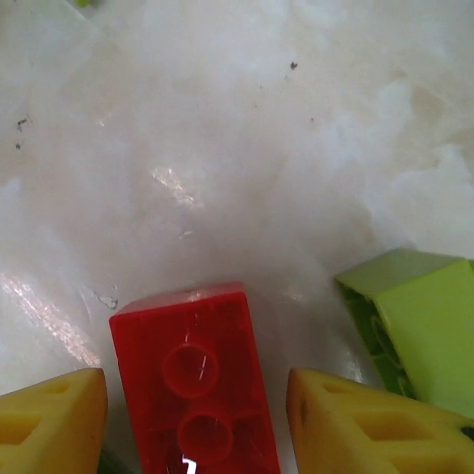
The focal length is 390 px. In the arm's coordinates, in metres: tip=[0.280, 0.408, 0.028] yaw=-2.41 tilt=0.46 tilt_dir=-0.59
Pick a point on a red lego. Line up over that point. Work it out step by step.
Red lego: at (195, 380)
Going straight down, the gripper lands at: (197, 387)
Offset right in the picture ≈ -0.001 m
Offset up in the picture ≈ 0.003 m
Picture right, in the arm's axes = (cos(yaw), sin(yaw)) = (cos(-2.41), sin(-2.41)) = (-0.744, -0.668)
Picture up, in the arm's axes = (-sin(yaw), cos(yaw)) = (0.668, -0.744)
Move = offset right * picture right + offset up * picture up = -0.001 * (-0.744, -0.668) + 0.003 * (0.668, -0.744) = (0.003, -0.002) m
New position = tip + move = (0.280, 0.408) + (0.003, -0.002) = (0.283, 0.406) m
Length of the move = sqrt(0.003^2 + (-0.002)^2) = 0.004 m
Lined up to begin with (within 0.02 m)? 0.004 < 0.02, so yes
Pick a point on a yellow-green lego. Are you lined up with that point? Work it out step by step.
Yellow-green lego: at (432, 331)
Going straight down, the gripper lands at: (197, 387)
Offset right in the picture ≈ 0.047 m
Offset up in the picture ≈ 0.018 m
Picture right, in the arm's axes = (cos(yaw), sin(yaw)) = (cos(-2.41), sin(-2.41)) = (-0.744, -0.668)
Picture up, in the arm's axes = (-sin(yaw), cos(yaw)) = (0.668, -0.744)
Move = offset right * picture right + offset up * picture up = 0.047 * (-0.744, -0.668) + 0.018 * (0.668, -0.744) = (-0.023, -0.045) m
New position = tip + move = (0.280, 0.408) + (-0.023, -0.045) = (0.257, 0.363) m
Length of the move = sqrt((-0.023)^2 + (-0.045)^2) = 0.051 m
Lined up (within 0.02 m)? 0.051 >= 0.02, so no
